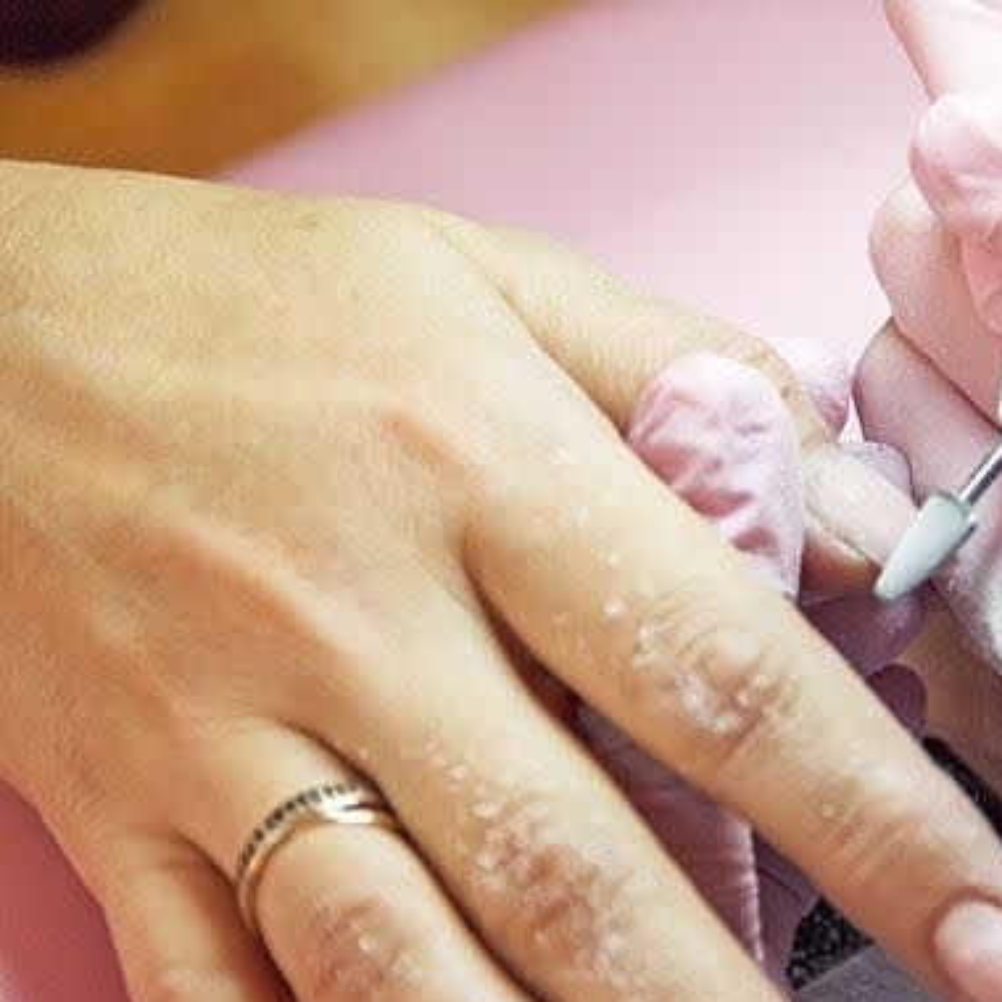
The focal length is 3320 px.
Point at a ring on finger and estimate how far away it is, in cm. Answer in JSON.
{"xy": [301, 821], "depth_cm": 38.2}
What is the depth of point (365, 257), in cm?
41.9
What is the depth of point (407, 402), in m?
0.40
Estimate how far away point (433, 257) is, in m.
0.42
